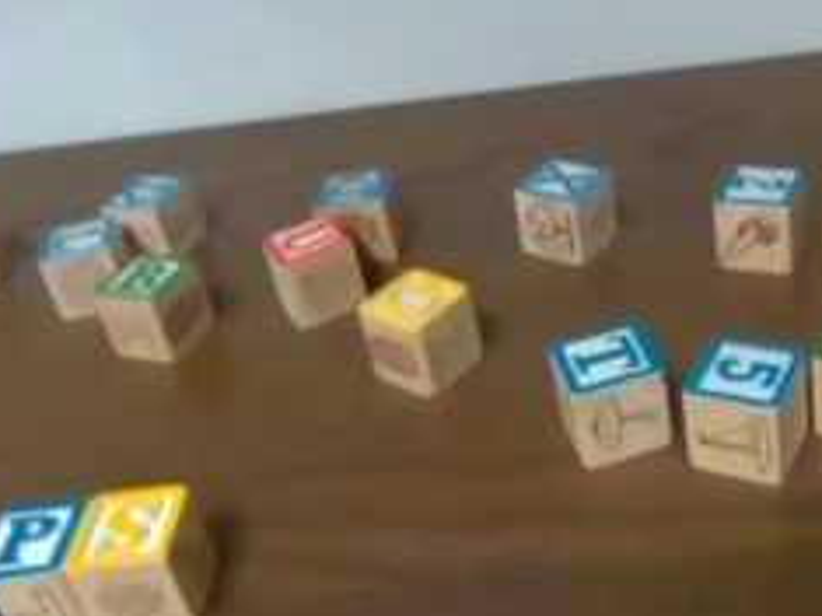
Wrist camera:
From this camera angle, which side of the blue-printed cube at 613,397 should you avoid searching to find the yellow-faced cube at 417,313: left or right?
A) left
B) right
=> B
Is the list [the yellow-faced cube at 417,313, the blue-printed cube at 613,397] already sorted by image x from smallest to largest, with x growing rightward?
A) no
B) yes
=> B
